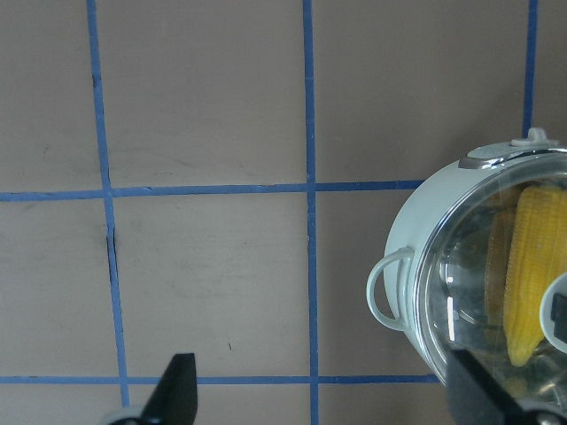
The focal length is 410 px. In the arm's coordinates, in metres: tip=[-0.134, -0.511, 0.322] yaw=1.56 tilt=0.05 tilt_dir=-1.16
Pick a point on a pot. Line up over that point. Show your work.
Pot: at (438, 223)
Going straight down, the gripper lands at: (310, 227)
Error right in the picture ≈ 0.105 m
Error up in the picture ≈ 0.025 m
Picture right, in the arm's axes = (cos(yaw), sin(yaw)) = (cos(1.56), sin(1.56)) = (0.011, 1.000)
Picture up, in the arm's axes = (-sin(yaw), cos(yaw)) = (-1.000, 0.011)
Move = error right × picture right + error up × picture up = 0.105 × (0.011, 1.000) + 0.025 × (-1.000, 0.011) = (-0.024, 0.105) m
Goal = tip + move = (-0.134, -0.511) + (-0.024, 0.105) = (-0.158, -0.406) m
Distance to move = √((-0.024)² + 0.105²) = 0.108 m
Lined up before moving (within 0.02 m)? 0.108 ≥ 0.02, so no
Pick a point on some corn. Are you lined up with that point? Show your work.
Corn: at (538, 250)
Going straight down, the gripper lands at: (310, 227)
Error right in the picture ≈ 0.211 m
Error up in the picture ≈ -0.007 m
Picture right, in the arm's axes = (cos(yaw), sin(yaw)) = (cos(1.56), sin(1.56)) = (0.011, 1.000)
Picture up, in the arm's axes = (-sin(yaw), cos(yaw)) = (-1.000, 0.011)
Move = error right × picture right + error up × picture up = 0.211 × (0.011, 1.000) + (-0.007) × (-1.000, 0.011) = (0.009, 0.211) m
Goal = tip + move = (-0.134, -0.511) + (0.009, 0.211) = (-0.125, -0.300) m
Distance to move = √(0.009² + 0.211²) = 0.211 m
Lined up (within 0.02 m)? 0.211 ≥ 0.02, so no
